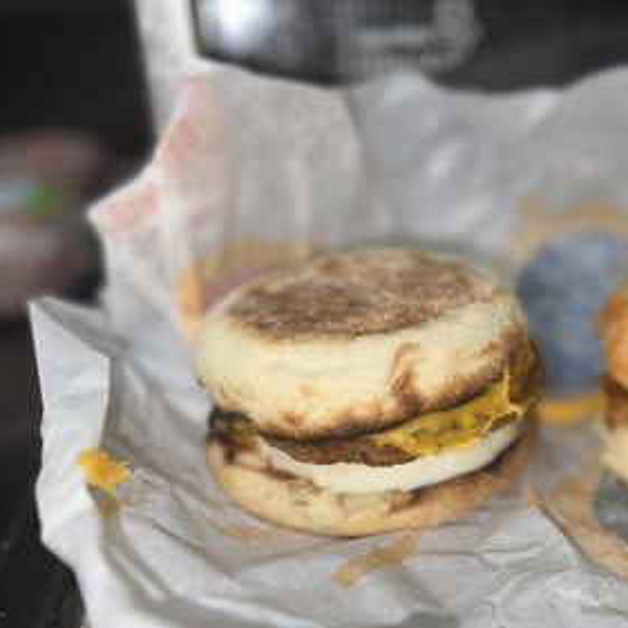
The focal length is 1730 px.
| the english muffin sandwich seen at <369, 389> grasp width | 99 millimeters |
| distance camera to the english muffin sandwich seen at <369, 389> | 499 millimeters |
